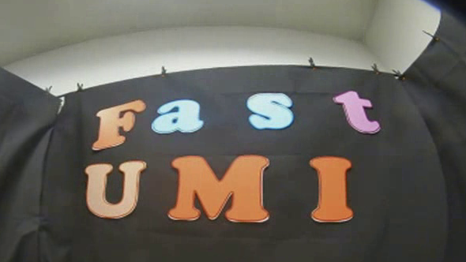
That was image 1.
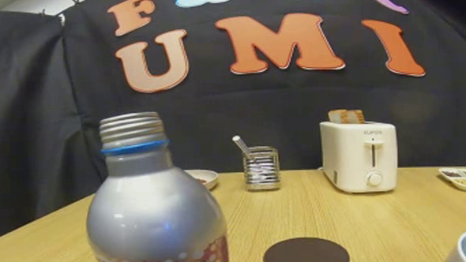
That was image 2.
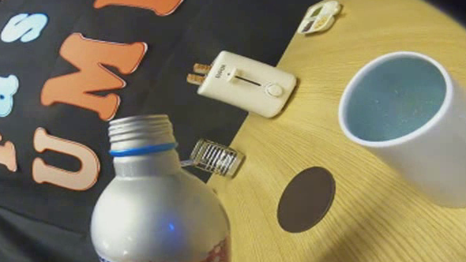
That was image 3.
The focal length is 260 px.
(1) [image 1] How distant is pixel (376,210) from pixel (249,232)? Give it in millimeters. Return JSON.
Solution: {"value_mm": 553}
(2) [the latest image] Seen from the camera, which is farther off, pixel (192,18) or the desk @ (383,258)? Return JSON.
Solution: {"value": "pixel (192,18)"}
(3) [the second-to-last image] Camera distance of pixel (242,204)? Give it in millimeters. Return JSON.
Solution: {"value_mm": 514}
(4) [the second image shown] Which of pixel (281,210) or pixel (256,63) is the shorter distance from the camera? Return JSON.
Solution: {"value": "pixel (281,210)"}
